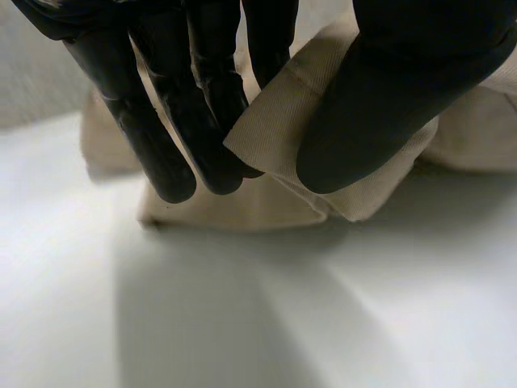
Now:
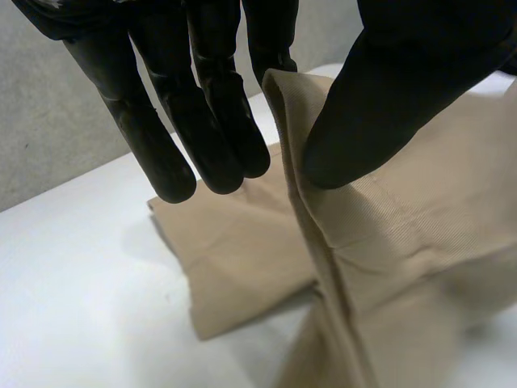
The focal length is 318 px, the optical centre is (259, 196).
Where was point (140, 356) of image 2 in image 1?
[143, 298]
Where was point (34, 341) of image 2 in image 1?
[26, 254]
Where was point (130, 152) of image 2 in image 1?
hidden
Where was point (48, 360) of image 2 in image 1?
[33, 279]
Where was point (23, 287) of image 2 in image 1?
[35, 195]
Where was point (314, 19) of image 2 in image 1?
out of view
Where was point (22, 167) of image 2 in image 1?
[65, 76]
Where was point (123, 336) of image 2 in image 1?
[127, 269]
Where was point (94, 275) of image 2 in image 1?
[112, 195]
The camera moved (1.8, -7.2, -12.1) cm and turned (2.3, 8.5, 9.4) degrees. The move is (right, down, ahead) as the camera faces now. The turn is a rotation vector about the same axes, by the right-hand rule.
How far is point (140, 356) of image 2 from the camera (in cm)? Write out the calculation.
Same point in image 1: (143, 298)
Lens distortion: small
Without the rotation = (143, 298) rotated by (-2.3, -8.5, -9.4) degrees = (105, 343)
Disparity in x = 105 - 140 = -35 px
Pixels from centre = 105 - 259 = -154 px
Depth = (focal length * move right - pixels from centre * move ahead) / disparity = (318 * 1.8 - (-154) * (-12.1)) / (-35) = (572.4 - 1863.4) / (-35) = -1291 / (-35) = 36.9 cm
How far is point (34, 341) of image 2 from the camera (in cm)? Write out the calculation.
Same point in image 1: (26, 254)
Lens distortion: small
Without the rotation = (26, 254) rotated by (-2.3, -8.5, -9.4) degrees = (-43, 323)
Disparity in x = -43 - 34 = -77 px
Pixels from centre = -43 - 259 = -302 px
Depth = (focal length * move right - pixels from centre * move ahead) / disparity = (318 * 1.8 - (-302) * (-12.1)) / (-77) = (572.4 - 3654.2) / (-77) = -3081.8 / (-77) = 40.0 cm
